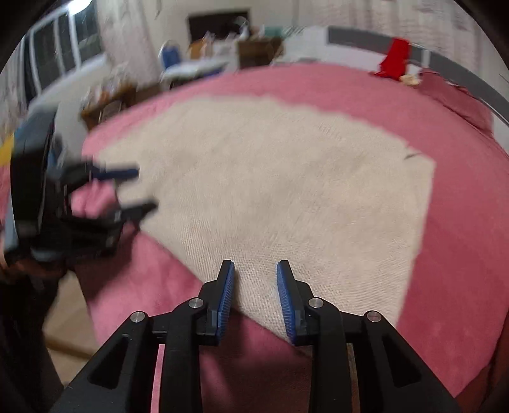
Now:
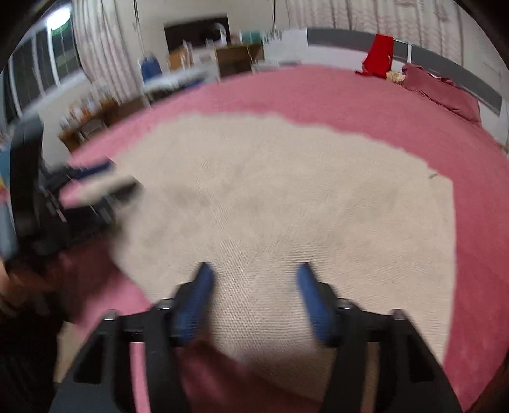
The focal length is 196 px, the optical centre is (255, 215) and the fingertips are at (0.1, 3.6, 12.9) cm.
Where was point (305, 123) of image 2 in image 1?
[305, 107]
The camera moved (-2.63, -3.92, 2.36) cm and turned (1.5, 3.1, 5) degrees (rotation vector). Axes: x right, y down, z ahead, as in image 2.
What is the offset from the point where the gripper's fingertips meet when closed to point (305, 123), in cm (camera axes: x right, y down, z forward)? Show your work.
Same point in image 1: (305, 107)
Lens distortion: large, but it mostly cancels out here
With the camera's turn undone = (305, 107) rotated by (-1.5, -3.1, -5) degrees = (284, 111)
Disparity in x = 284 − 305 = -21 px
Pixels from centre = 284 − 255 = 29 px
Depth = (focal length × move right − pixels from centre × move ahead) / disparity = (196 × (-2.63) − 29 × 2.36) / (-21) = (-515.48 − 68.44) / (-21) = -583.92 / (-21) = 27.8 cm
Right of the camera ≈ 8.0 cm
Down from the camera ≈ -14.5 cm
Offset = (right, down, depth) − fingertips = (8.0, -14.5, 27.8) − (0.1, 3.6, 12.9) = (7.9, -18.1, 14.9) cm
Between the fingers? no
